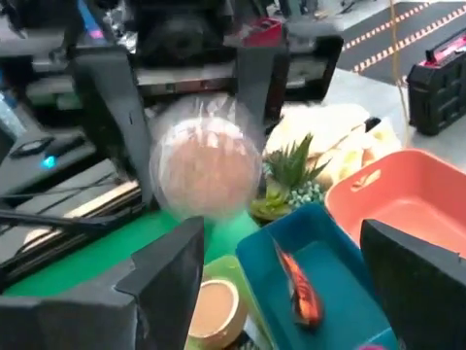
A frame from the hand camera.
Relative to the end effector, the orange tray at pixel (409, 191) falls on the right.
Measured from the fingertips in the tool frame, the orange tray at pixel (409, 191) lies 0.203 m to the right, 0.115 m down and 0.307 m forward.
